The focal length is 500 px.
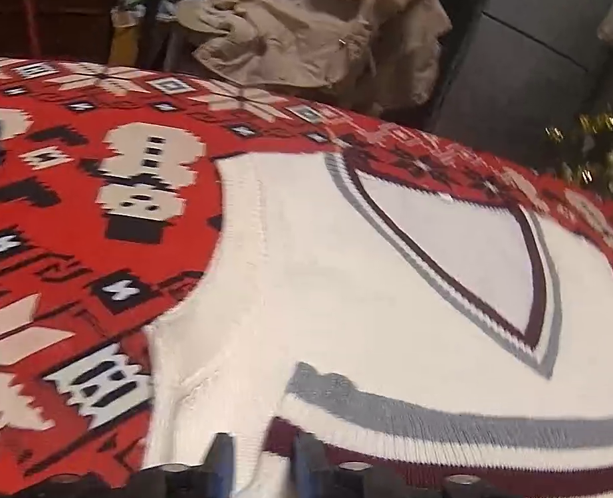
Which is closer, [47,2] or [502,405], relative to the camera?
[502,405]

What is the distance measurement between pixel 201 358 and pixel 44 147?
20.4cm

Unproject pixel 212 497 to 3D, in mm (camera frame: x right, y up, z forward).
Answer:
(-19, -52, 93)

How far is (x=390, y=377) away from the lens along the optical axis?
8.28 inches

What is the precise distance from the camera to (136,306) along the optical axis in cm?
20.9

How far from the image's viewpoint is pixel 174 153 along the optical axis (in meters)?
0.33

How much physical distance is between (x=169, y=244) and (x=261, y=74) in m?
0.73

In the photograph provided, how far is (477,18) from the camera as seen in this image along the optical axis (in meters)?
1.37

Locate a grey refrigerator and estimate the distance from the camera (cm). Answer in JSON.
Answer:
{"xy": [521, 20], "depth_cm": 135.5}

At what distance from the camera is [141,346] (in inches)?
7.56

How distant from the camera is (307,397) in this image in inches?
7.13

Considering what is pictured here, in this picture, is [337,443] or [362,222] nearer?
[337,443]

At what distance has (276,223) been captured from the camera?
27.9cm

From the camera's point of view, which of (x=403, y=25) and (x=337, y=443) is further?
(x=403, y=25)

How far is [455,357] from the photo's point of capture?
0.24 m

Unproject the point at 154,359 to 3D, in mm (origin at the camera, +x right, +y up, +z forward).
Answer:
(-55, -39, 169)

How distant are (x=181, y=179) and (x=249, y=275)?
4.02 inches

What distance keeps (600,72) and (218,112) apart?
5.272 feet
